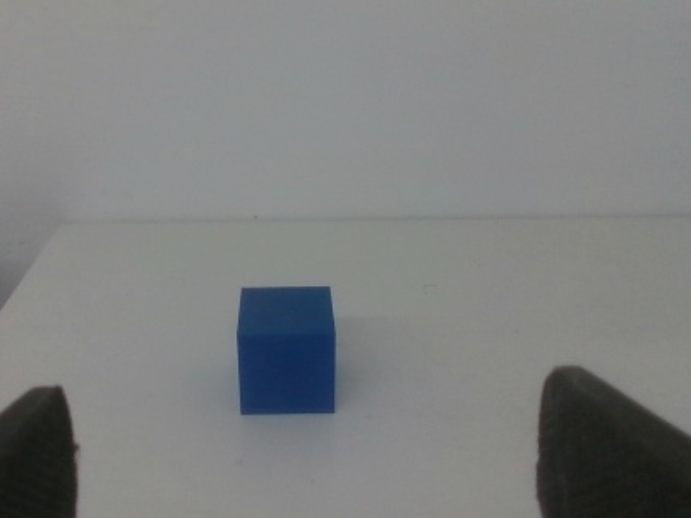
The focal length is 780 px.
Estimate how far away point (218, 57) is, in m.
0.598
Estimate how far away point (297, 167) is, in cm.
63.7
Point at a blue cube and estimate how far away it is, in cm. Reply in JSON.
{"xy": [285, 313], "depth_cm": 41.8}
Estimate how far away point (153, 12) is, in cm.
58.4
